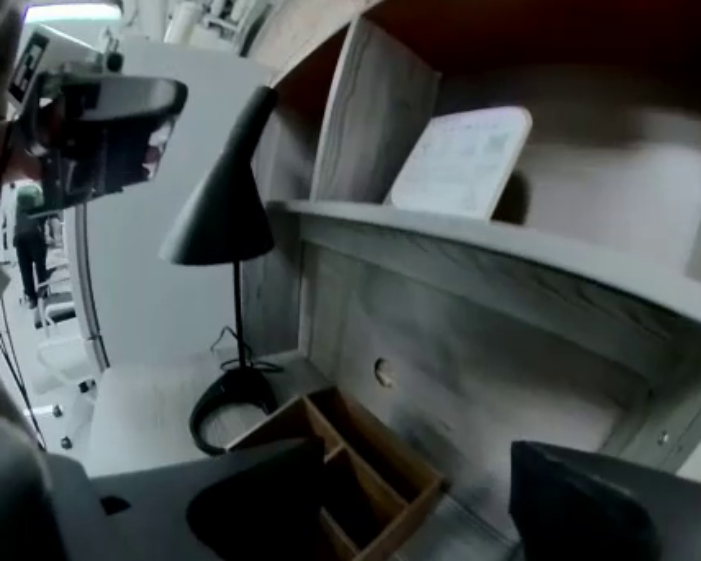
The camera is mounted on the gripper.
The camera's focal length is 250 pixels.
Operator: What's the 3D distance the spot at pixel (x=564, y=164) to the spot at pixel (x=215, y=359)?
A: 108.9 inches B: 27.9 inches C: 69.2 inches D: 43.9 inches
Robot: B
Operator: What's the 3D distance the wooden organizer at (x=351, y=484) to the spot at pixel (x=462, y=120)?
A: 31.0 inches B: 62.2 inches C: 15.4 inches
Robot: C
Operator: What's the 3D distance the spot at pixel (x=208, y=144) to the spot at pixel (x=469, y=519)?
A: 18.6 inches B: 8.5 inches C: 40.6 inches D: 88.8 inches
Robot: C
